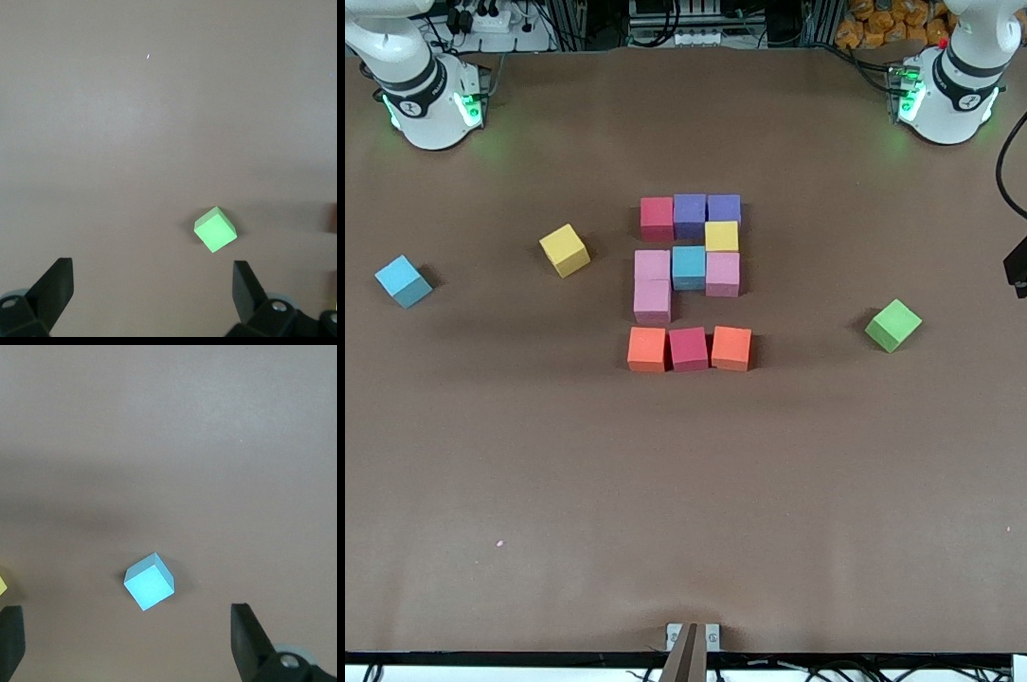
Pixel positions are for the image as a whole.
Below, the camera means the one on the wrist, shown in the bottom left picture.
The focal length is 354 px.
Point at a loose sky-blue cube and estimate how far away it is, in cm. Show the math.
Location: (149, 581)
Edge pixels: (137, 563), (161, 601)
Size in the image = √((161 − 137)² + (601 − 563)²) = 45 px
Real size ≈ 7.4 cm
Depth = focal length × real size / size in the image = 354 × 7.4 / 45 = 58.2 cm
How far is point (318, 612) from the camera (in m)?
0.632
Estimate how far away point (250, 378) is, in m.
0.574
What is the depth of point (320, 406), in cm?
57.7
